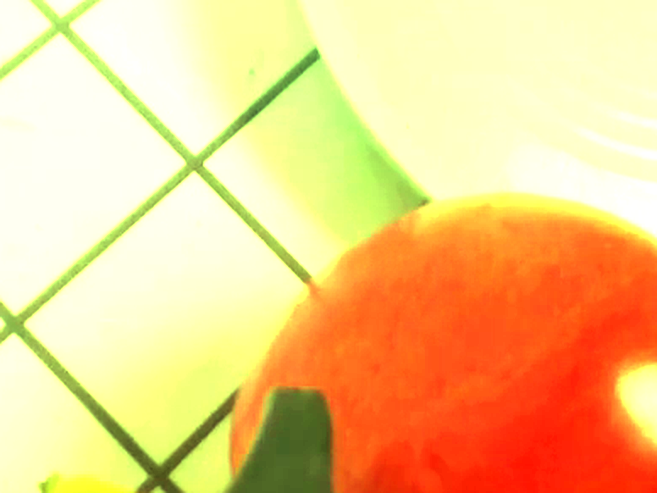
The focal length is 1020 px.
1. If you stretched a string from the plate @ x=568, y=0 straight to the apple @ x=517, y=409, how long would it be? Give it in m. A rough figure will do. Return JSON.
{"value_m": 0.14}
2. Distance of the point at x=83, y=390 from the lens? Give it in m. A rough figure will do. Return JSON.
{"value_m": 0.19}
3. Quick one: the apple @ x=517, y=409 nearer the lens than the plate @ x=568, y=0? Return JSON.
{"value": true}
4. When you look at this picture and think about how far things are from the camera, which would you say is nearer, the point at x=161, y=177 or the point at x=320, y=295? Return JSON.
{"value": "point at x=320, y=295"}
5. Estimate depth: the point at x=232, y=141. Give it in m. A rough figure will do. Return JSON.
{"value_m": 0.21}
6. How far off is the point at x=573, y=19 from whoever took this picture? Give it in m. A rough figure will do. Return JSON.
{"value_m": 0.23}
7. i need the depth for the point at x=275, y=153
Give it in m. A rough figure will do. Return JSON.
{"value_m": 0.21}
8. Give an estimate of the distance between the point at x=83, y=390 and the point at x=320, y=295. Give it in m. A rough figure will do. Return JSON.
{"value_m": 0.07}
